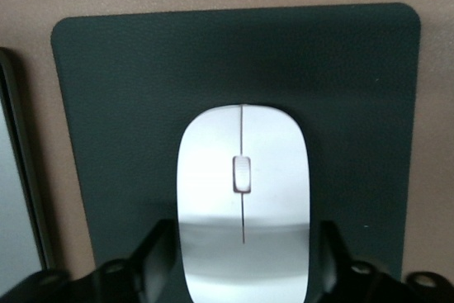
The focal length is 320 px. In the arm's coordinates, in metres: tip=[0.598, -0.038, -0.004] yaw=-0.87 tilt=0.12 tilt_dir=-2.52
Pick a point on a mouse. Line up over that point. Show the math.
Mouse: at (243, 177)
Going straight down, the gripper lands at: (246, 244)
Gap right in the picture ≈ 0.002 m
Gap up in the picture ≈ 0.046 m
Picture right, in the arm's axes = (cos(yaw), sin(yaw)) = (cos(-0.87), sin(-0.87)) = (0.645, -0.764)
Picture up, in the arm's axes = (-sin(yaw), cos(yaw)) = (0.764, 0.645)
Move = gap right × picture right + gap up × picture up = 0.002 × (0.645, -0.764) + 0.046 × (0.764, 0.645) = (0.036, 0.028) m
Goal = tip + move = (0.598, -0.038) + (0.036, 0.028) = (0.634, -0.010) m
Length of the move = √(0.036² + 0.028²) = 0.046 m
Lined up before moving (within 0.02 m)? 0.046 ≥ 0.02, so no
